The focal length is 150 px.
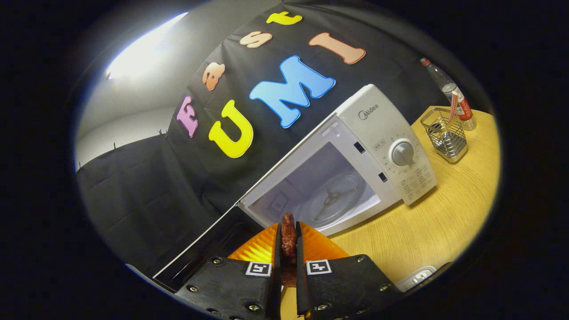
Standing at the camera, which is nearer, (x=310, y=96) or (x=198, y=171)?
(x=310, y=96)

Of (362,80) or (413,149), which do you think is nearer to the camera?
(413,149)

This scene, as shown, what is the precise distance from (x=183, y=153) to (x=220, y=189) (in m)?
0.483

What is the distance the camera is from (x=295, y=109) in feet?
2.004

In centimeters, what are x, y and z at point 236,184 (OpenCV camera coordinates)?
(-33.1, 13.3, 86.5)

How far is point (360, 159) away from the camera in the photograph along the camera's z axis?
0.608ft

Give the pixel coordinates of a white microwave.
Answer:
(382, 133)

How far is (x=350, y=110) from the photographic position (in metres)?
0.161

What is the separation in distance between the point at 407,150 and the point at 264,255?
0.711ft

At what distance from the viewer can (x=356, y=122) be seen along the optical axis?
165 mm

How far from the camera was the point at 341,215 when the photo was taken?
295mm

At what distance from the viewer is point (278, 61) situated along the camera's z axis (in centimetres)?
55.2

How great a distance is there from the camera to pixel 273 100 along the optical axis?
2.066 ft

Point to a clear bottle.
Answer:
(449, 91)

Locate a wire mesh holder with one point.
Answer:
(444, 133)

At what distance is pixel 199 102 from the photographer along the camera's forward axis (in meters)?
0.796

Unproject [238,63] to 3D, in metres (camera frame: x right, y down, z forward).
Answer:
(-0.297, -0.694, 0.618)

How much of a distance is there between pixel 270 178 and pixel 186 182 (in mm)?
1029

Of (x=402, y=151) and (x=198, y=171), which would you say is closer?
(x=402, y=151)

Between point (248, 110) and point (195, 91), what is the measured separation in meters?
0.583

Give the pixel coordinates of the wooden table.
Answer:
[444, 222]

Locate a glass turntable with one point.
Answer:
(333,198)
